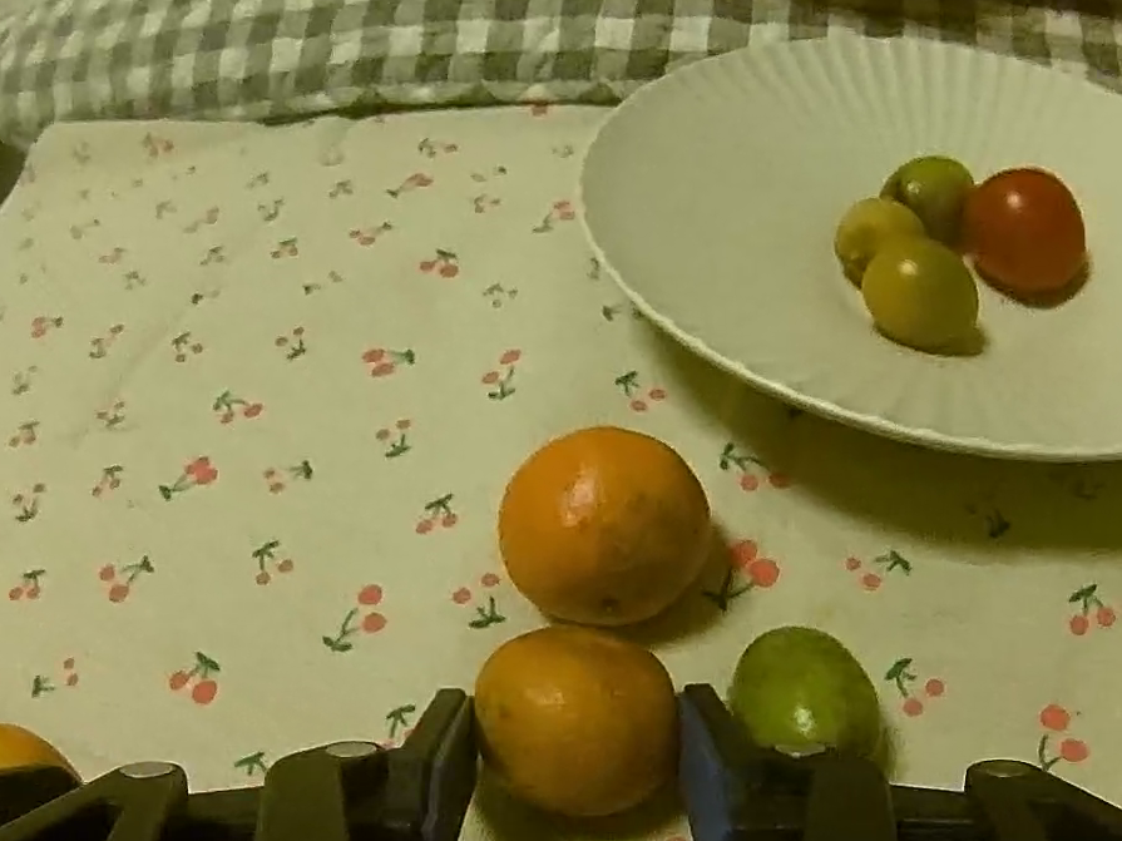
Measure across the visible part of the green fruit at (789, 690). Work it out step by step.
Real size ≈ 2.7 cm
Edge pixels: (729, 686), (878, 697)
Size in pixels = √((878 − 729)² + (697 − 686)²) = 149 px
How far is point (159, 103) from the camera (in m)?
0.401
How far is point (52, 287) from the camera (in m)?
0.323
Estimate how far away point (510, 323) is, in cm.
26.2
